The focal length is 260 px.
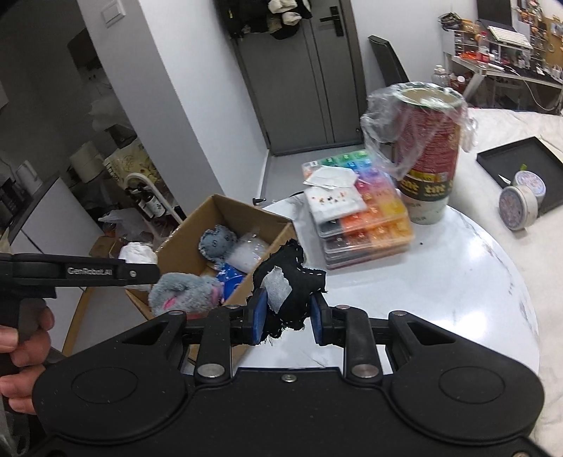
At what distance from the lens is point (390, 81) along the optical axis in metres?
1.317

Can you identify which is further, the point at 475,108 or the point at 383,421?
the point at 475,108

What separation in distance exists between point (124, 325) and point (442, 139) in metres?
1.631

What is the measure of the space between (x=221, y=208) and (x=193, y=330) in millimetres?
337

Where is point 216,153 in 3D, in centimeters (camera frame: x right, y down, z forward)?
(-31.5, -34.0, 108.1)

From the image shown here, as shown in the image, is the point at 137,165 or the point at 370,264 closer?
the point at 370,264

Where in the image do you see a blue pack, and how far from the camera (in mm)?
(231, 278), 365 mm

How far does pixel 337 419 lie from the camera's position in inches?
1.64

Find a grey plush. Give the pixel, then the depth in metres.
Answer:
[187,292], 0.312 metres

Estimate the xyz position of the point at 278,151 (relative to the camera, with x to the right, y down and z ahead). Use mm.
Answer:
(-82, -623, 1975)

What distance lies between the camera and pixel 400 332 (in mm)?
75

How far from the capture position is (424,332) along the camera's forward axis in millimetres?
76

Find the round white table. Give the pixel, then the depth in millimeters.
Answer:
(457, 281), 307 millimeters

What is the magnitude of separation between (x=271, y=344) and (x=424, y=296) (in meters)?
0.213

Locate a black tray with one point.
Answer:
(518, 163)

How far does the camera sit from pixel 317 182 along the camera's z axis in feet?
1.346

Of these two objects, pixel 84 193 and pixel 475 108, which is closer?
pixel 475 108

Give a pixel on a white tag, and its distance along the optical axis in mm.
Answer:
(277, 288), 130 mm

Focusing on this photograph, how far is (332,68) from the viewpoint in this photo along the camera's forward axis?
147.4 cm

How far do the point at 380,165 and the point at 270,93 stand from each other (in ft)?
5.227

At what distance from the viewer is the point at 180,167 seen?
1.011m

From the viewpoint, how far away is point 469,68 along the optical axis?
1037mm
